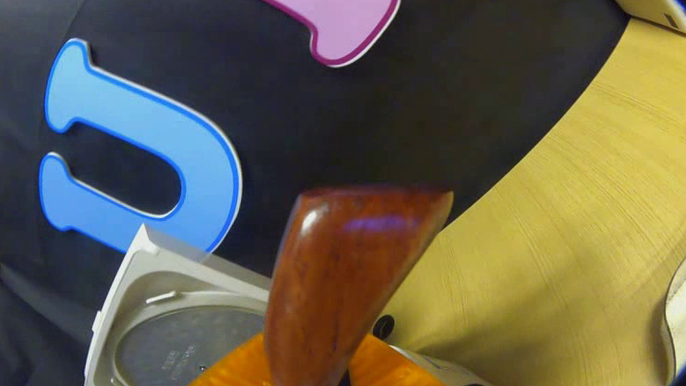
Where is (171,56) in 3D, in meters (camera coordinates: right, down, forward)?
(-0.157, -0.150, 0.218)

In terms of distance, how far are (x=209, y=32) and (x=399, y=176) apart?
0.283m

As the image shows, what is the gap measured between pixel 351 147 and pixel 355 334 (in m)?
0.275

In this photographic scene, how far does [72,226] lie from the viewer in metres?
0.307

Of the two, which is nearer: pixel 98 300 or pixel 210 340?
pixel 210 340

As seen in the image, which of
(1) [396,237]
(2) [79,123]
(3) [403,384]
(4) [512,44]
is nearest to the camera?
(1) [396,237]

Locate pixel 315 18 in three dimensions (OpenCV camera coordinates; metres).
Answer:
(-0.019, -0.176, 0.221)

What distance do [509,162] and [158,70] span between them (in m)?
0.478

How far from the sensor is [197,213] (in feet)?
1.084

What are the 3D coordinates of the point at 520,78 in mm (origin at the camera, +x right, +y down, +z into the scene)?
(235, -166, 307)

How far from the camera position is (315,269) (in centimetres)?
6.0

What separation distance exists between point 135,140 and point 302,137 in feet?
0.614

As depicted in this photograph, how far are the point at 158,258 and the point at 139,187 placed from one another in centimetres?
20.4

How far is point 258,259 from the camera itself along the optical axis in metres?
0.404

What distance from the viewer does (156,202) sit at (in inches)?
12.31

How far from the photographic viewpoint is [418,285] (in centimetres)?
51.5

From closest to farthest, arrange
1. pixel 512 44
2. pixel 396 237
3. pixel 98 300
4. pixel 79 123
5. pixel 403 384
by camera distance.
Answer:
pixel 396 237 < pixel 403 384 < pixel 79 123 < pixel 512 44 < pixel 98 300

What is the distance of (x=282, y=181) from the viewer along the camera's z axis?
0.330 metres

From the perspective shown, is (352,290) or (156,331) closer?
(352,290)

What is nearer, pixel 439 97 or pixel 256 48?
pixel 256 48

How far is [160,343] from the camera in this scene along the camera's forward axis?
0.535ft

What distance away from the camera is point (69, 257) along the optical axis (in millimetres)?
341

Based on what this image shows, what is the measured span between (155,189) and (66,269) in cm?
34.3
